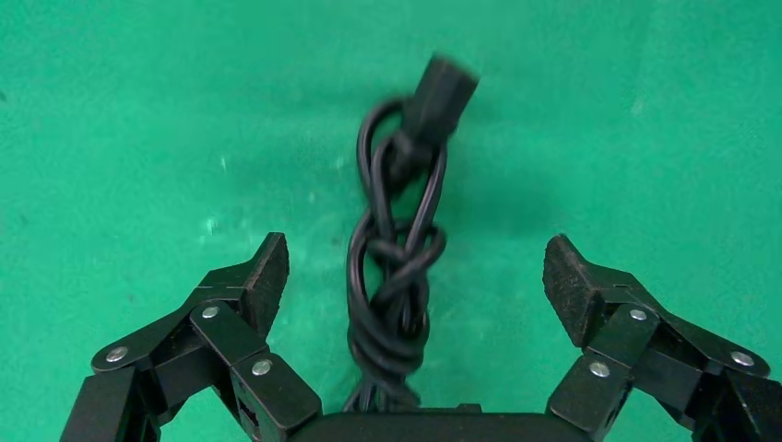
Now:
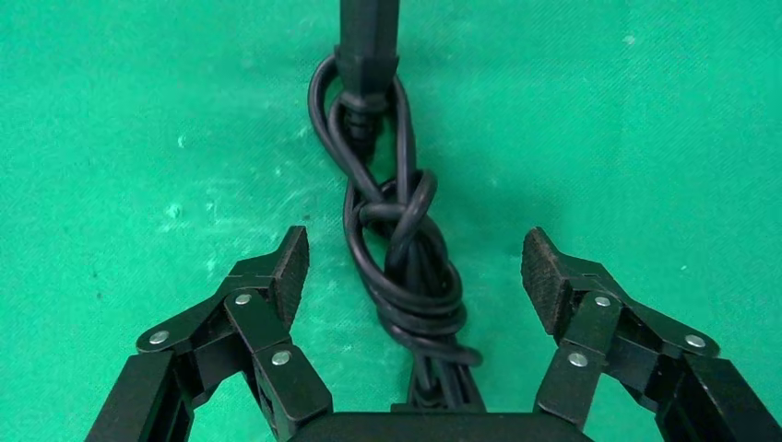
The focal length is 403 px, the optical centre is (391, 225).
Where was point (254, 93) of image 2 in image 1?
[297, 124]
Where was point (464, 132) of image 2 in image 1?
[484, 175]
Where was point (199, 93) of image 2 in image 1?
[245, 120]
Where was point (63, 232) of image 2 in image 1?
[102, 237]
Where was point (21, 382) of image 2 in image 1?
[46, 375]
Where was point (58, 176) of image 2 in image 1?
[103, 185]
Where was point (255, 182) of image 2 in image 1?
[290, 205]
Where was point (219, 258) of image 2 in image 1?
hidden
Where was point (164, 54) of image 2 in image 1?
[216, 82]
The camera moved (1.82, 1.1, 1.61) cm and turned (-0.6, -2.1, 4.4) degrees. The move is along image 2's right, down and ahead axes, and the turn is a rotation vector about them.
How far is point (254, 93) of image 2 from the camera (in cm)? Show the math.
Match in image 1: (297, 124)
Lens distortion: small
Corrected for the turn = (297, 124) rotated by (0.6, 2.1, -4.4) degrees = (305, 127)
Parallax in x = 305 − 254 = 51 px
Pixels from centre = 305 − 391 = -86 px
Depth = (focal length × move right − pixels from centre × move ahead) ÷ parallax = (403 × 1.82 − (-86) × 1.61) ÷ 51 = (733.46 − (-138.46)) ÷ 51 = 871.92 ÷ 51 = 17.1 cm
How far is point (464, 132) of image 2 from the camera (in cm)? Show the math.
Match in image 1: (484, 175)
Lens distortion: small
Corrected for the turn = (484, 175) rotated by (0.6, 2.1, -4.4) degrees = (495, 163)
Parallax in x = 495 − 464 = 31 px
Pixels from centre = 495 − 391 = 104 px
Depth = (focal length × move right − pixels from centre × move ahead) ÷ parallax = (403 × 1.82 − 104 × 1.61) ÷ 31 = (733.46 − 167.44) ÷ 31 = 566.02 ÷ 31 = 18.3 cm
